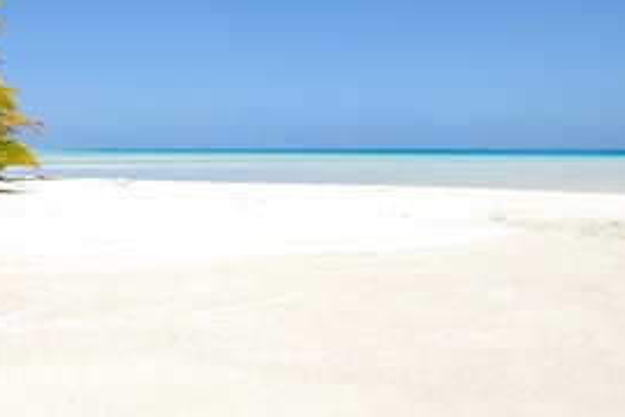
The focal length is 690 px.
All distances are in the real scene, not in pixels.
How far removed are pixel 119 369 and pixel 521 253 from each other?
4.67 meters

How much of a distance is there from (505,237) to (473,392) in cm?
544

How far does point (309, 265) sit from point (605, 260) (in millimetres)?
2605

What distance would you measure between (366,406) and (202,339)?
1099mm

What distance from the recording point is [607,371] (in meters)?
3.23

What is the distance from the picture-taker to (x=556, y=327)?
3.95 metres

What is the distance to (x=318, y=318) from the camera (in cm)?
396

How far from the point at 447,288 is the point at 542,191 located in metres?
15.9

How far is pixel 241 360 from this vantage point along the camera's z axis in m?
3.15

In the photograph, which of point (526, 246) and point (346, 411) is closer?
point (346, 411)

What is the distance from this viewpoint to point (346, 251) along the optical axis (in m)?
6.58

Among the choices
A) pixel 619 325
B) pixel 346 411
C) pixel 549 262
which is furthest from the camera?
pixel 549 262

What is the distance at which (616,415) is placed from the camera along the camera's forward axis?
8.90ft

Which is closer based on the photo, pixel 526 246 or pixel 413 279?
pixel 413 279

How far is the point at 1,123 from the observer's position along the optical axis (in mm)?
14151

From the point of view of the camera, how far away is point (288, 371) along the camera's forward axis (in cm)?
302

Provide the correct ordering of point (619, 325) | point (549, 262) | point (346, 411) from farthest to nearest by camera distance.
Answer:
point (549, 262)
point (619, 325)
point (346, 411)

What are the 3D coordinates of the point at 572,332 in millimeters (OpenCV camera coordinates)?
(1340, 657, 3876)

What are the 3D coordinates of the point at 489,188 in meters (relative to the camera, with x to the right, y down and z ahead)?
(4.98, -0.56, 20.97)

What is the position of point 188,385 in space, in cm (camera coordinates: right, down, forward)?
(-52, 73, 277)

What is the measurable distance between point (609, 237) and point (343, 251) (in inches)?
139

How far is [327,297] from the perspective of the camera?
450 centimetres

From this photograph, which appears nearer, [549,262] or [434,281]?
[434,281]
